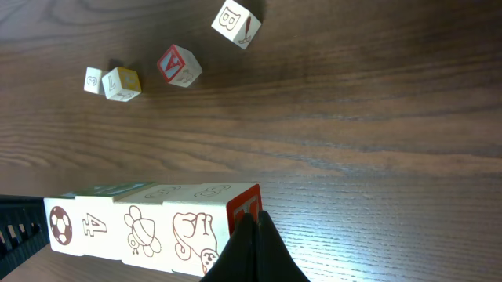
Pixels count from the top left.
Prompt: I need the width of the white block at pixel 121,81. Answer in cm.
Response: 4.2 cm

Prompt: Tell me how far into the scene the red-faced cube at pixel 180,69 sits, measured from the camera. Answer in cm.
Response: 25.9 cm

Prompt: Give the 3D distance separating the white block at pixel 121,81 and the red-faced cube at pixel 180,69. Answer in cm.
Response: 9.1 cm

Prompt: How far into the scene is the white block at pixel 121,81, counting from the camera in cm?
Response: 29.9 cm

